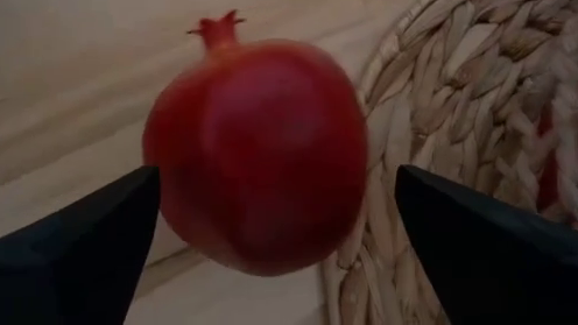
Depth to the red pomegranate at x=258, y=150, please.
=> 101 mm
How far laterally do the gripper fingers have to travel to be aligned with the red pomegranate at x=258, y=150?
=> left 8 mm
